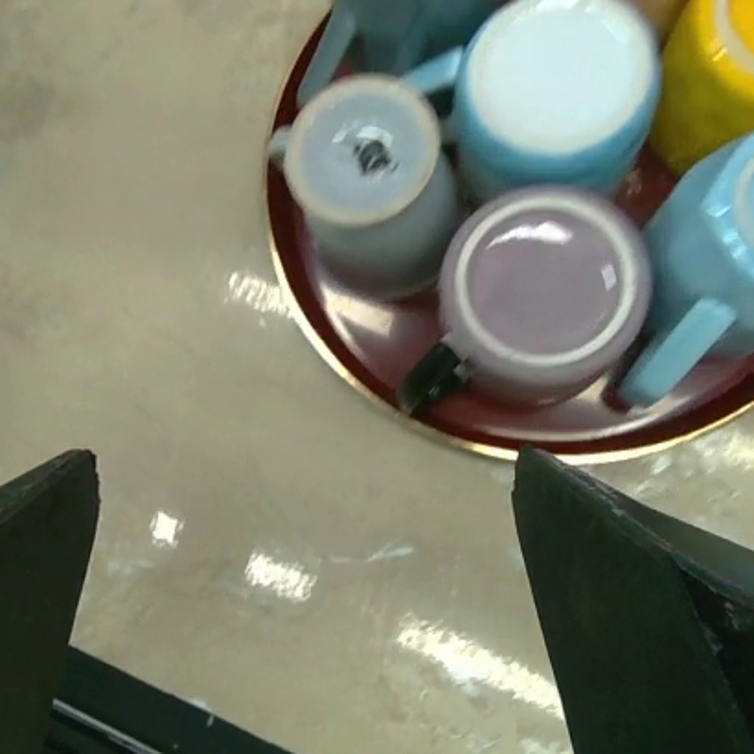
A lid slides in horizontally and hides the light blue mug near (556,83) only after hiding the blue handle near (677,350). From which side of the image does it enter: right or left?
Right
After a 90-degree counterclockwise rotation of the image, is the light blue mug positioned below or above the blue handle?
Below
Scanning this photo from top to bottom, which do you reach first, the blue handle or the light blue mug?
The light blue mug
